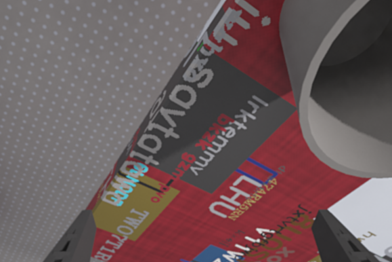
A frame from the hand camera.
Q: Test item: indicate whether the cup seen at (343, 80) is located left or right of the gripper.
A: right
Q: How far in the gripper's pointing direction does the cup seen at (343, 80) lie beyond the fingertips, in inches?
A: 3
